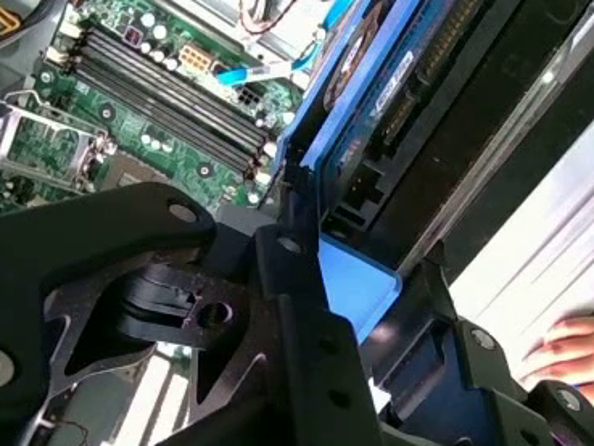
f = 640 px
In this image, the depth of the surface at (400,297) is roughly 5.7 inches.
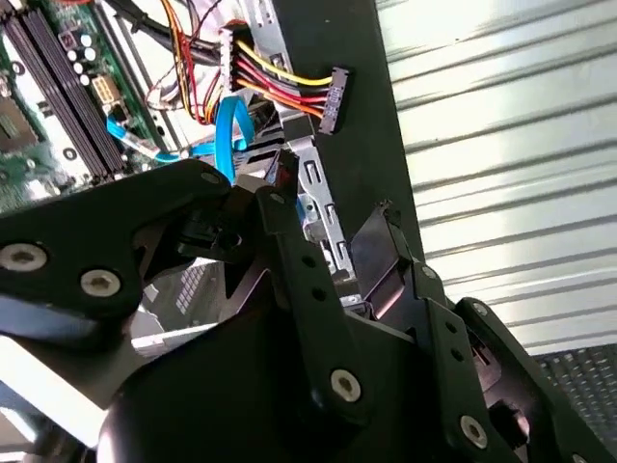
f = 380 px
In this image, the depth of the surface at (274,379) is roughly 2.6 inches.
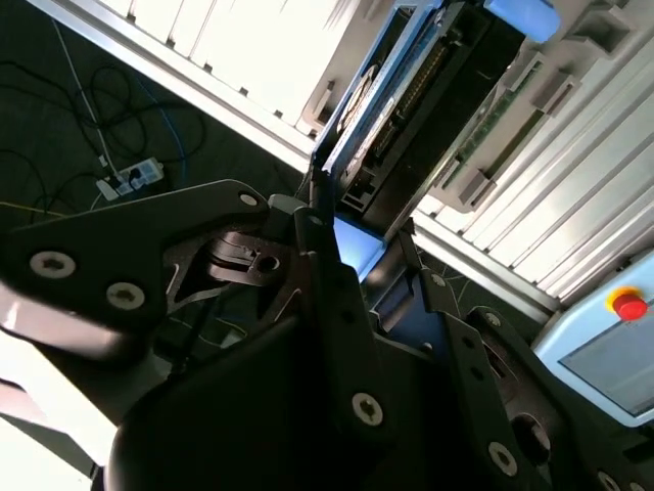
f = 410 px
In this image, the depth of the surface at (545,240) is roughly 17.9 inches.
